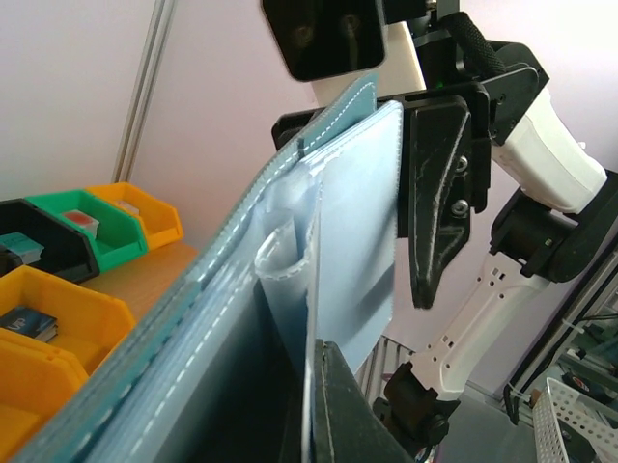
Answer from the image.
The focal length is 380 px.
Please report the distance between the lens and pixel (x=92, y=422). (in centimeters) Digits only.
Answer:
4.5
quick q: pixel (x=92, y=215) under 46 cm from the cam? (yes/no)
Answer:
no
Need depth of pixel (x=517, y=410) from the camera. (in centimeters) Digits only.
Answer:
75.7
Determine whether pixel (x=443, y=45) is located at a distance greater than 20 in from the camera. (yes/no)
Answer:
no
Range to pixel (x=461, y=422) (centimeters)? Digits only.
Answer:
68.4
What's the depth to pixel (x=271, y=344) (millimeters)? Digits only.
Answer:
76
